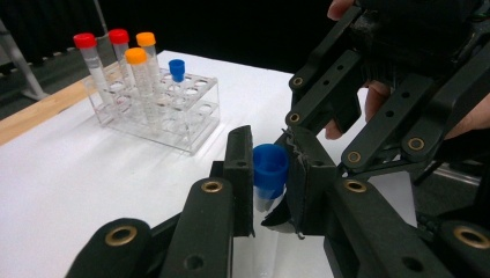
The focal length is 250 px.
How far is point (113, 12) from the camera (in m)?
1.249
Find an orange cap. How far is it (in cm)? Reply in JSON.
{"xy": [145, 37], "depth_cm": 30.9}
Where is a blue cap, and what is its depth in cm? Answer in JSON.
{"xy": [271, 160], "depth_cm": 9.8}
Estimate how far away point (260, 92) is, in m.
0.448
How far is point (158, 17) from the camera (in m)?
1.179
